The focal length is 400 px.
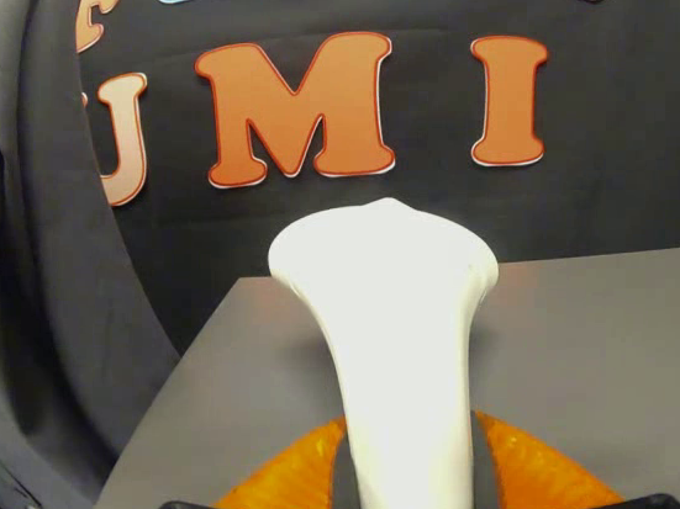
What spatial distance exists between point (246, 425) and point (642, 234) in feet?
3.543

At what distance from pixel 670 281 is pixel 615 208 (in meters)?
0.716

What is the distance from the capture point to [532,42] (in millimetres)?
690

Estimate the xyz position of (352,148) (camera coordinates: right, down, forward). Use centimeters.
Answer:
(1.9, -24.5, 79.2)

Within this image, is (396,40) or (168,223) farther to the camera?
(168,223)

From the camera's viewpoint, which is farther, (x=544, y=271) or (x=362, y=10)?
(x=362, y=10)

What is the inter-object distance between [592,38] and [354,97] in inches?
23.17

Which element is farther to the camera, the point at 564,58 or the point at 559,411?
the point at 564,58

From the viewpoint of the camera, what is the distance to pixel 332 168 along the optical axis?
80.9 centimetres

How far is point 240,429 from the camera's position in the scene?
0.187 metres

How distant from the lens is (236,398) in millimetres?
210

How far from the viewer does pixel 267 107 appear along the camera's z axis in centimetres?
75.4

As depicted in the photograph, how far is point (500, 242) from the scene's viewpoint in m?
0.875

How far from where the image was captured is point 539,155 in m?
0.793

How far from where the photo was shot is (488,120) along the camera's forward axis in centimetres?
76.6

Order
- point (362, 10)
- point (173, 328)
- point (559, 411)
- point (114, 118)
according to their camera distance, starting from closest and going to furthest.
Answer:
point (559, 411) → point (362, 10) → point (114, 118) → point (173, 328)

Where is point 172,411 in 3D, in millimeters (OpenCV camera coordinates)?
(-100, 100, 201)

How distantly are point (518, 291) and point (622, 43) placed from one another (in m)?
0.897

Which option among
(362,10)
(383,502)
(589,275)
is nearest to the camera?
(383,502)

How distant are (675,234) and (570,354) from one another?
101.5 cm

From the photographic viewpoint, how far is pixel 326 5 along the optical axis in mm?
670

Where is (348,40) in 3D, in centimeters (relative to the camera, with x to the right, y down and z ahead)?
(-0.4, -48.7, 70.0)

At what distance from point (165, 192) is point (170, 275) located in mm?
220
